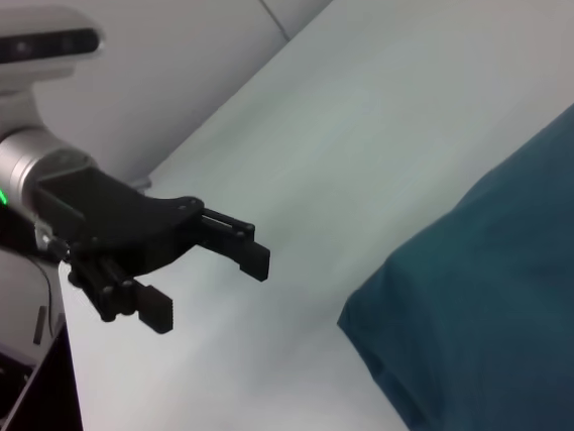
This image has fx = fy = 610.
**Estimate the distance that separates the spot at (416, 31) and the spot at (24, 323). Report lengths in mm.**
1301

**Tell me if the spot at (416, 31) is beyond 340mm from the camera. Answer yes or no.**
yes

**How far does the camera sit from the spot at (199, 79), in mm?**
805

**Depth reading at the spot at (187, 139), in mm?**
790

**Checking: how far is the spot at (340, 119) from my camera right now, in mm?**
587

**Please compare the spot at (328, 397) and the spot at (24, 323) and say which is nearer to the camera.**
spot at (328, 397)

